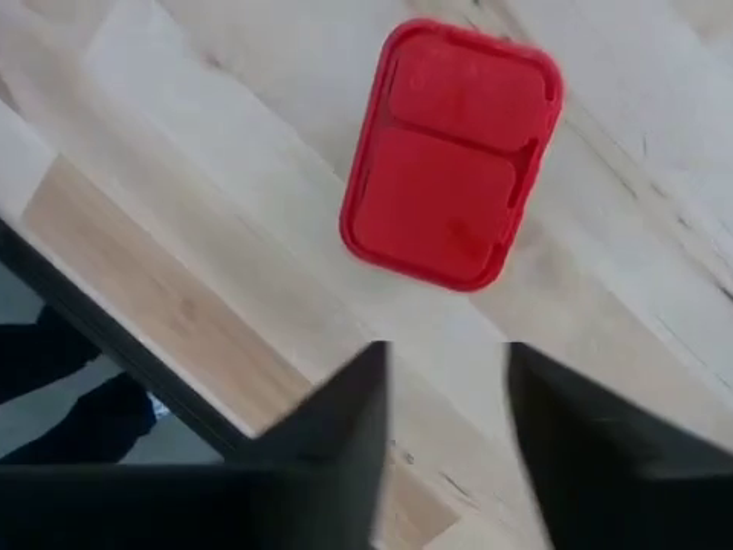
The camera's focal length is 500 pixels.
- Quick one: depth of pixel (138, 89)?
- 0.232 m
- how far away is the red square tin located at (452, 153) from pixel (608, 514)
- 0.092 m
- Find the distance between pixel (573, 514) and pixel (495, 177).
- 0.083 m
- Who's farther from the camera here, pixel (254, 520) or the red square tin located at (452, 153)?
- the red square tin located at (452, 153)
